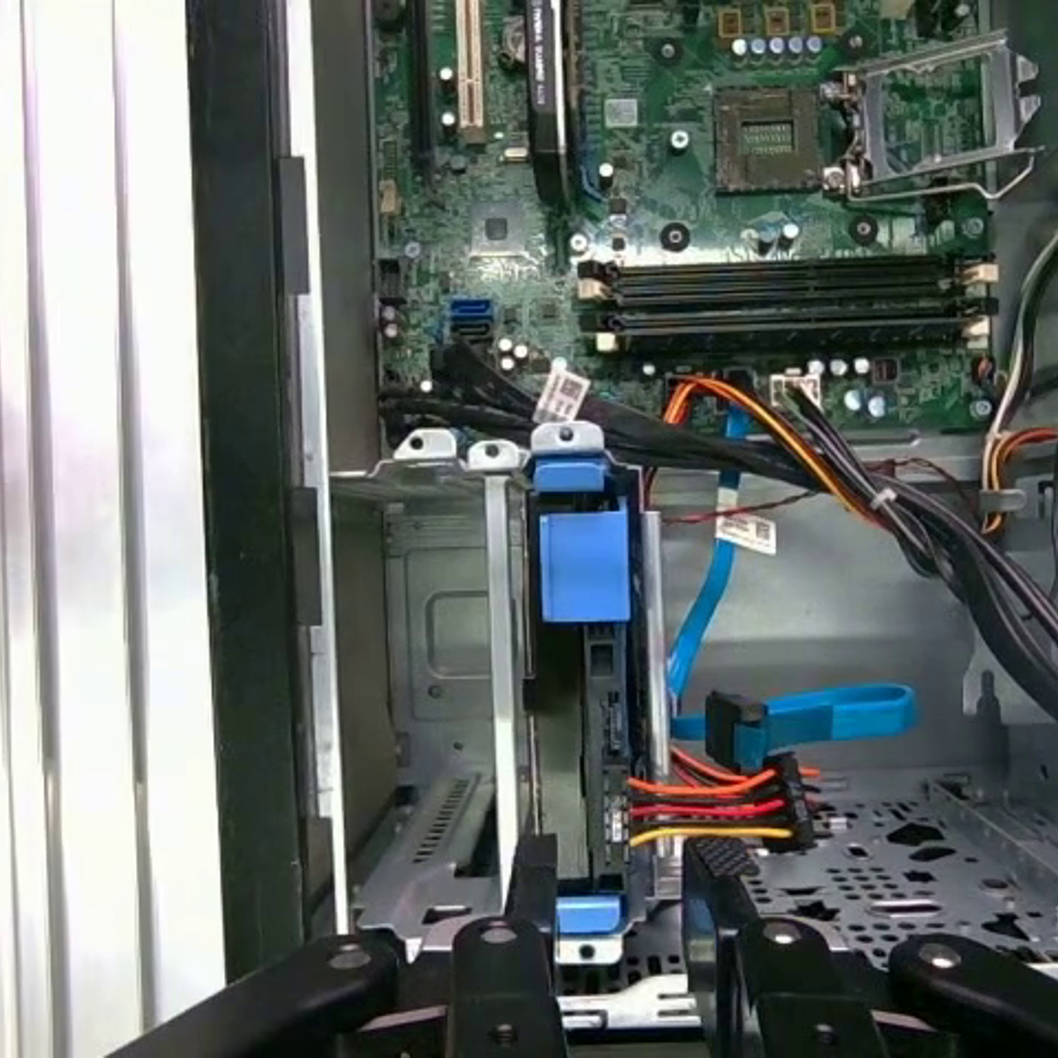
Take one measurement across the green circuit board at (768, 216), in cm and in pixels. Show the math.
True size ≈ 24.4 cm
Opposite edges: (380, 216), (988, 216)
Size in pixels = 988 − 380 = 608 px
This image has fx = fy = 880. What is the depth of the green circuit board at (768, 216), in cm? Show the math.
Depth = focal length × true size ÷ size in pixels = 880 × 24.4 ÷ 608 = 35.3 cm
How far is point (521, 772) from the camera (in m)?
0.22
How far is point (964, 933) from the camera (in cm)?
24.1
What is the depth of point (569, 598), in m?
0.21
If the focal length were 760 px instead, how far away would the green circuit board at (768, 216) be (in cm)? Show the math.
Depth = focal length × true size ÷ size in pixels = 760 × 24.4 ÷ 608 = 30.5 cm
